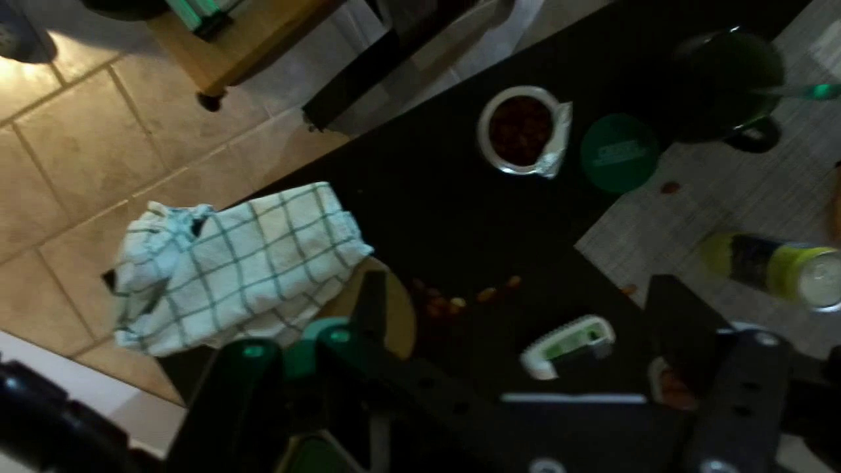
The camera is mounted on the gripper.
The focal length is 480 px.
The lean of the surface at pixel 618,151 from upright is 89 degrees.
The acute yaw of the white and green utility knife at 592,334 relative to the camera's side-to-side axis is 23 degrees.
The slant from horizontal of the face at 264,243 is 21 degrees.
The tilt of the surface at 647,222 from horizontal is 1 degree.
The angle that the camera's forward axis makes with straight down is 8 degrees.
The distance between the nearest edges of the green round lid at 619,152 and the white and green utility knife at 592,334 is 0.139m.
